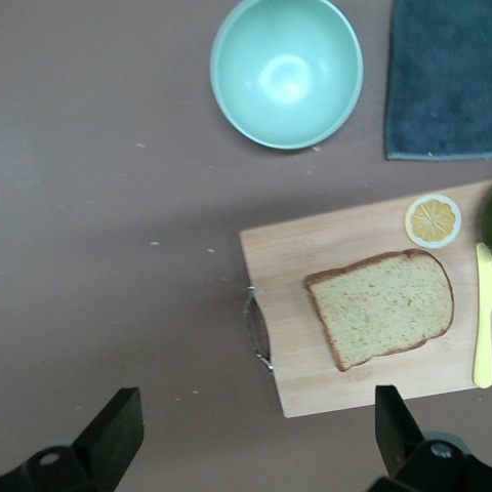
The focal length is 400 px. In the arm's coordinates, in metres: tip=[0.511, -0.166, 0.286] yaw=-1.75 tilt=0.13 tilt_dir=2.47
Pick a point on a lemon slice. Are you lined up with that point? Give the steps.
Lemon slice: at (434, 219)
Spot straight below the gripper: (288, 243)
Error right in the image ≈ 0.155 m
Error up in the image ≈ 0.027 m
Image right, in the arm's axes = (cos(yaw), sin(yaw)) = (cos(-1.75), sin(-1.75)) = (-0.178, -0.984)
Image up, in the arm's axes = (-sin(yaw), cos(yaw)) = (0.984, -0.178)
Move = error right × image right + error up × image up = 0.155 × (-0.178, -0.984) + 0.027 × (0.984, -0.178) = (-0.001, -0.157) m
Target = tip + move = (0.511, -0.166) + (-0.001, -0.157) = (0.510, -0.323) m
Length of the move = √((-0.001)² + (-0.157)²) = 0.157 m
Lined up (within 0.02 m)? 0.157 ≥ 0.02, so no
